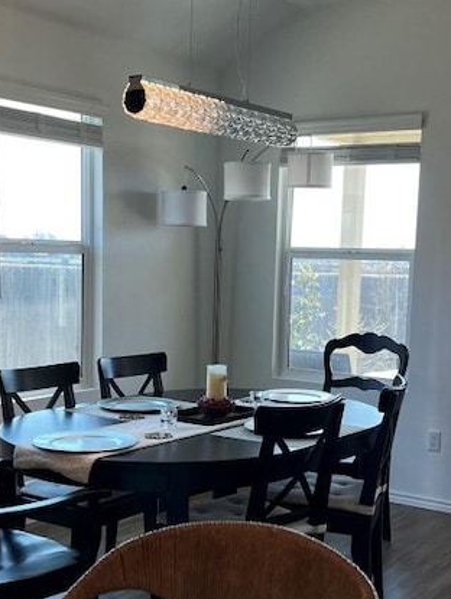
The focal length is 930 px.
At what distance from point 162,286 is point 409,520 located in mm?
1876

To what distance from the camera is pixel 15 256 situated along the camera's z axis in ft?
14.7

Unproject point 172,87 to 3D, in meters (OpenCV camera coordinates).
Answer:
(-0.18, -0.71, 3.17)

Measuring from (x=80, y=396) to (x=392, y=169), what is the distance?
207cm

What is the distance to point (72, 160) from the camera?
4.80 meters

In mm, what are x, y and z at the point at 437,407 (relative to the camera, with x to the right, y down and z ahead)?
(1119, 574, 4866)

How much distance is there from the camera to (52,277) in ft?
15.4

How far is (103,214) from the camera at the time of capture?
191 inches

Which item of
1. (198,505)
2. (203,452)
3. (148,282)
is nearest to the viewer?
(203,452)

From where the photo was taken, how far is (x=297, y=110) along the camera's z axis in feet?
17.5

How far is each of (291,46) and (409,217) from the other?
1203 mm

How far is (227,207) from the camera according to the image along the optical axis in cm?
565

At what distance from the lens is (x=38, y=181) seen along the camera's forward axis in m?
4.58

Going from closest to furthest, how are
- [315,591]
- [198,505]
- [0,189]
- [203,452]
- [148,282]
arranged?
[315,591] → [203,452] → [198,505] → [0,189] → [148,282]

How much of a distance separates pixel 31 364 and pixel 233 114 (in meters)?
1.82

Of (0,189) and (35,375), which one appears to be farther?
(0,189)

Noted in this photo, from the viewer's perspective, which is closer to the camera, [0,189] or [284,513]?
[284,513]

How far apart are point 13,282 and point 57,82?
99 cm

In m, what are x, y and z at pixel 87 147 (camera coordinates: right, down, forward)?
(-0.71, -0.77, 4.82)

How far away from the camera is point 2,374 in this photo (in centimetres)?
352

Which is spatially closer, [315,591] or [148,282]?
[315,591]

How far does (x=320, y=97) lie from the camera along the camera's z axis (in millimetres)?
5241

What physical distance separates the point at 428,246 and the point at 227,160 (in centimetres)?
139
